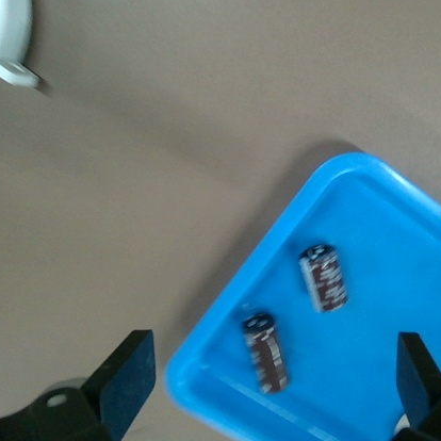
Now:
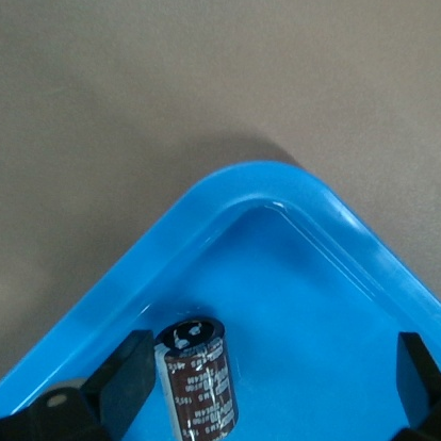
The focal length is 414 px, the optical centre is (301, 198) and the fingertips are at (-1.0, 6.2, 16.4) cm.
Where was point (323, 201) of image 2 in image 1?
[380, 169]
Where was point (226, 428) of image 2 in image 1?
[343, 300]
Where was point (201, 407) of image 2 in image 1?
[329, 288]
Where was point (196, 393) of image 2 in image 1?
[325, 281]
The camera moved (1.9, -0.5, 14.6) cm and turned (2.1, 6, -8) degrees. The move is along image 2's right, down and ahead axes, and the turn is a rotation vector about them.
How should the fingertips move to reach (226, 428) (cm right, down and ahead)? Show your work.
Same point in image 1: (343, 300)
Lens distortion: small
Without the rotation = (343, 300) rotated by (-2.1, -6, 8) degrees = (284, 318)
Parallax in y = 318 - 428 = -110 px
Pixels from centre = 318 - 198 = 120 px
Depth = (focal length * move down - pixels from centre * move ahead) / parallax = (414 * (-0.5) - 120 * 14.6) / (-110) = (-207 - 1752) / (-110) = -1959 / (-110) = 17.8 cm
Right of the camera = (x - centre x) * depth / focal length = (226 - 301) * 17.8 / 414 = -3.2 cm
Down from the camera = (y - centre y) * depth / focal length = (428 - 198) * 17.8 / 414 = 9.9 cm
Offset = (right, down, depth) - fingertips = (-3.2, 9.9, 17.8) - (-1.0, 6.2, 16.4) = (-2.2, 3.7, 1.4) cm
Would the fingertips close on that exact spot? no
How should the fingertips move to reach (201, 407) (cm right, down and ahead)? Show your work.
Same point in image 1: (329, 288)
Lens distortion: small
Without the rotation = (329, 288) rotated by (-2.1, -6, 8) degrees = (272, 304)
Parallax in y = 304 - 407 = -103 px
Pixels from centre = 304 - 198 = 106 px
Depth = (focal length * move down - pixels from centre * move ahead) / parallax = (414 * (-0.5) - 106 * 14.6) / (-103) = (-207 - 1547.6) / (-103) = -1754.6 / (-103) = 17.0 cm
Right of the camera = (x - centre x) * depth / focal length = (201 - 301) * 17.0 / 414 = -4.1 cm
Down from the camera = (y - centre y) * depth / focal length = (407 - 198) * 17.0 / 414 = 8.6 cm
Offset = (right, down, depth) - fingertips = (-4.1, 8.6, 17.0) - (-1.0, 6.2, 16.4) = (-3.1, 2.4, 0.6) cm
Would the fingertips close on that exact spot? no
